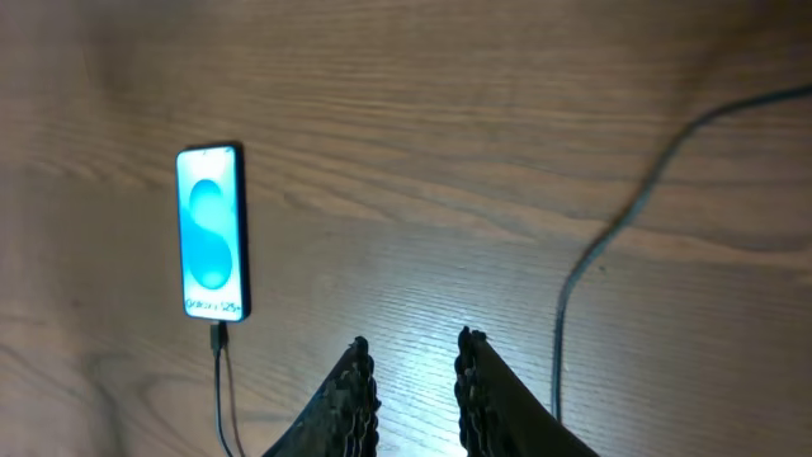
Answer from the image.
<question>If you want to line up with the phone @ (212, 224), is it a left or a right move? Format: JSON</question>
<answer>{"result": "left"}</answer>
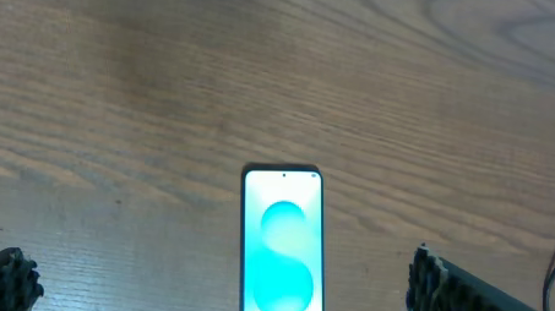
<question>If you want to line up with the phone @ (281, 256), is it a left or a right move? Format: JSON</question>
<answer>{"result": "right"}</answer>
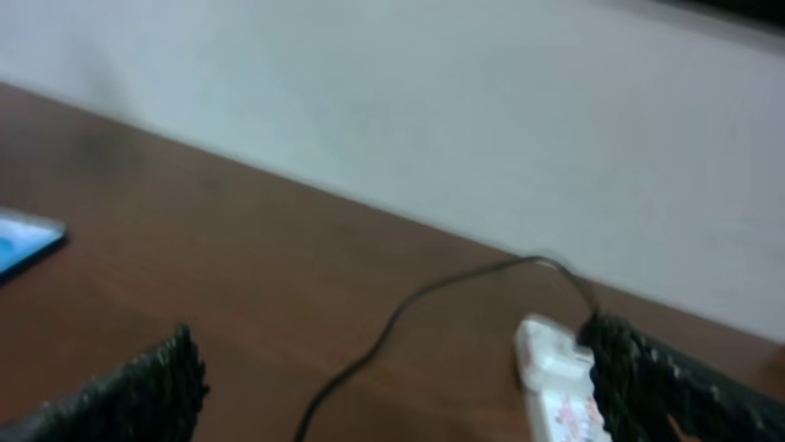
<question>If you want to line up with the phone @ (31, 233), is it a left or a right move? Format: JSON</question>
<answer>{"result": "left"}</answer>
